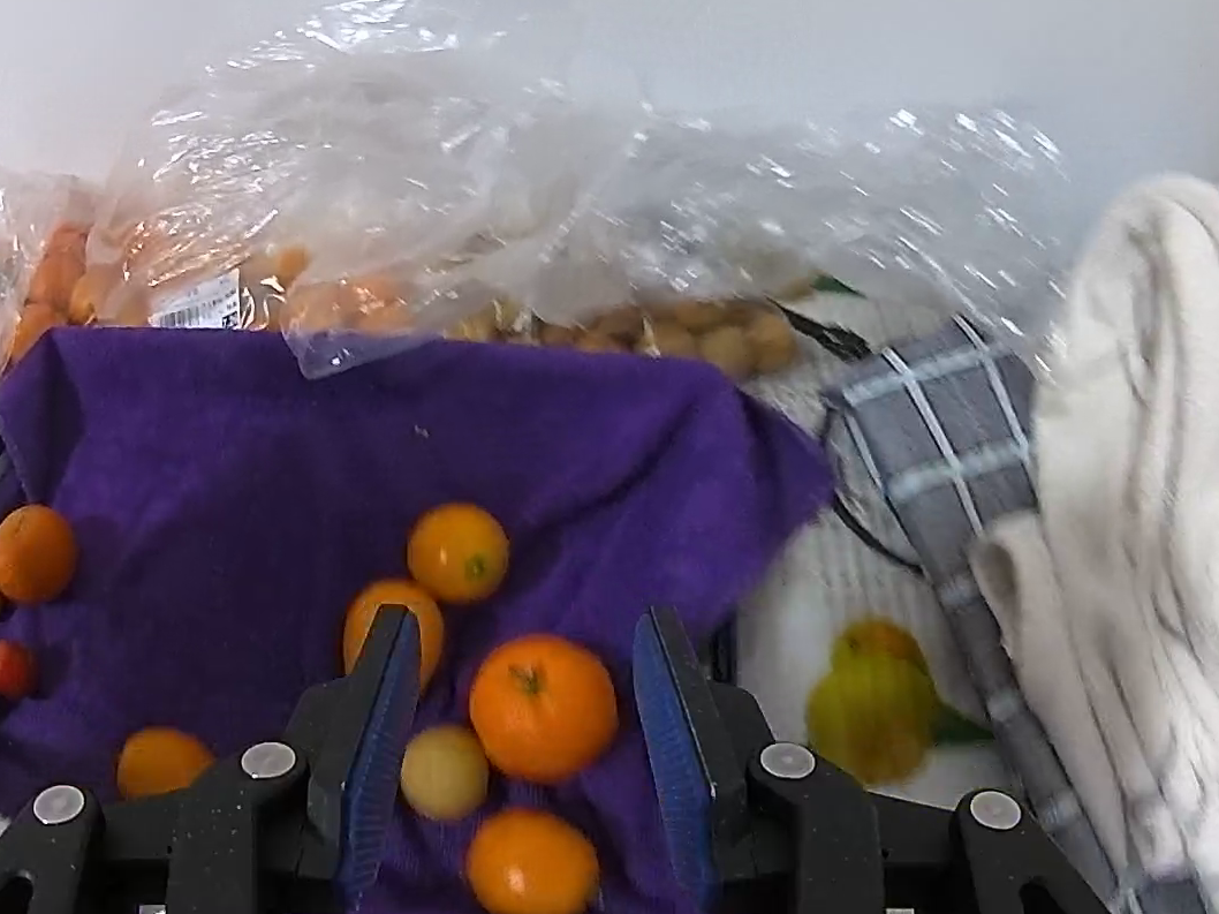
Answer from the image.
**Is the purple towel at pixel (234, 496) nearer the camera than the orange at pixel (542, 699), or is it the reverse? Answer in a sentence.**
Out of the purple towel at pixel (234, 496) and the orange at pixel (542, 699), closest to the camera is the orange.

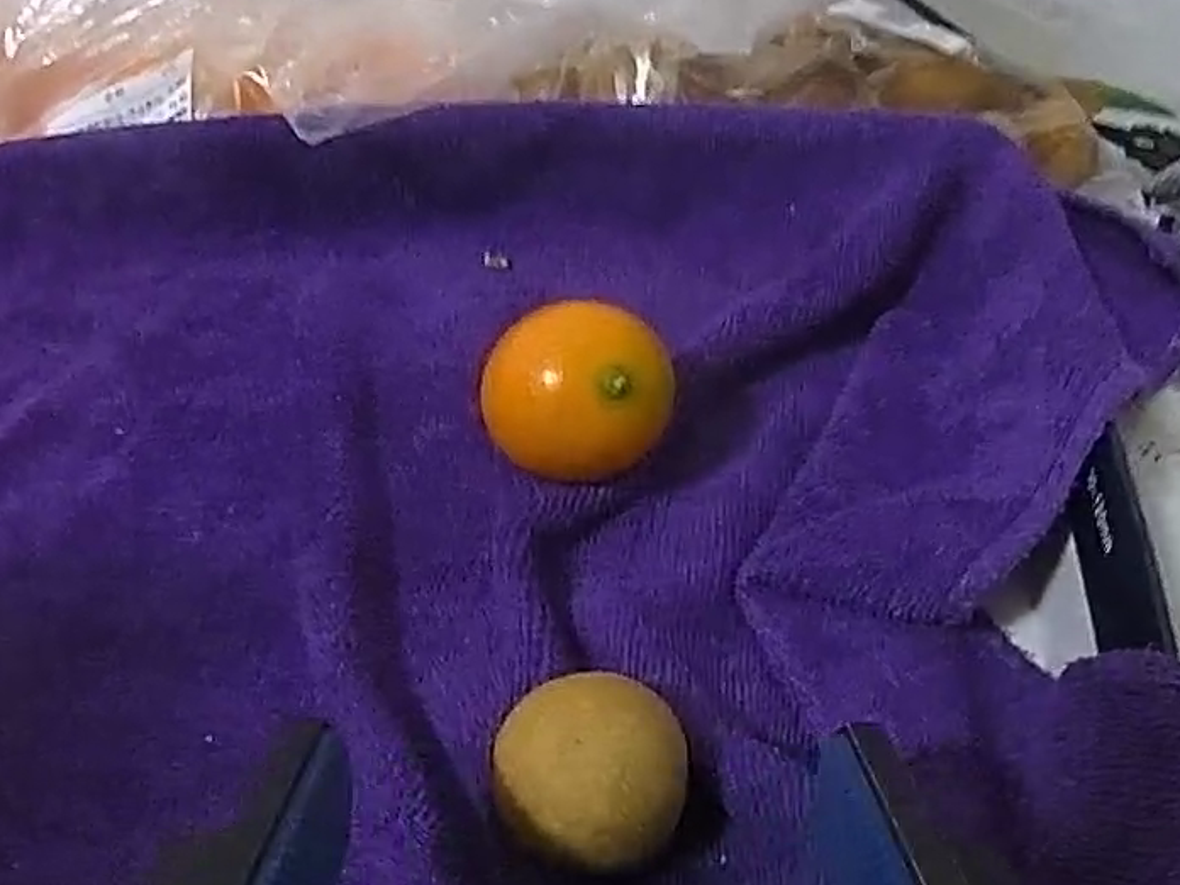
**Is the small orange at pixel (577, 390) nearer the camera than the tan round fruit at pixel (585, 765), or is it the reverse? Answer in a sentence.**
Out of the small orange at pixel (577, 390) and the tan round fruit at pixel (585, 765), closest to the camera is the tan round fruit.

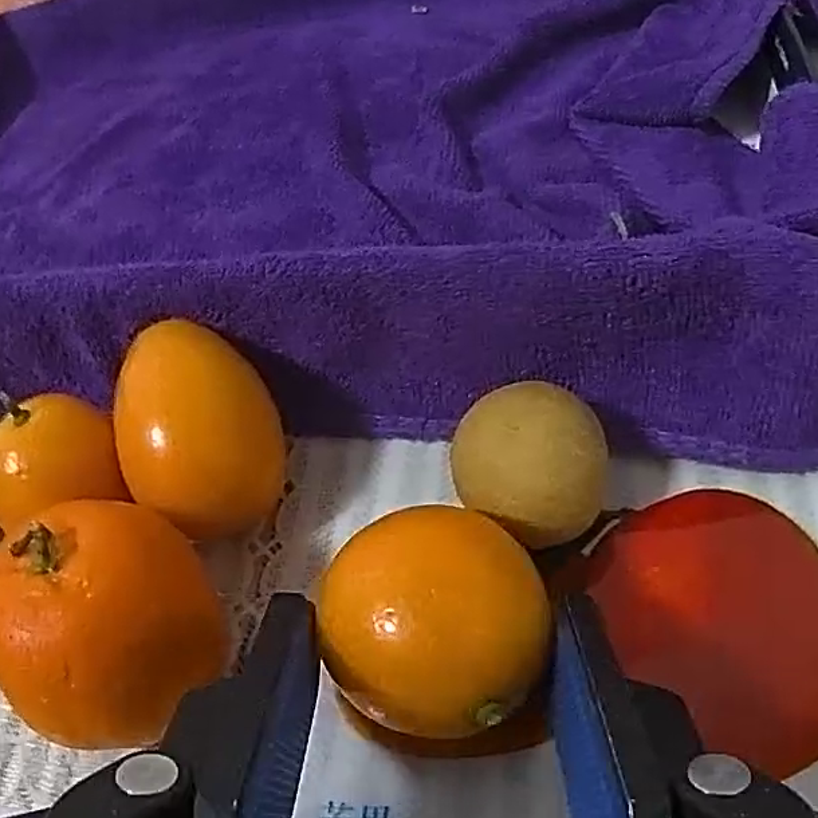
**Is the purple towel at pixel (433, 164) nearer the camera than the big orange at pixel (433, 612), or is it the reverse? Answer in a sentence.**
Out of the purple towel at pixel (433, 164) and the big orange at pixel (433, 612), closest to the camera is the big orange.

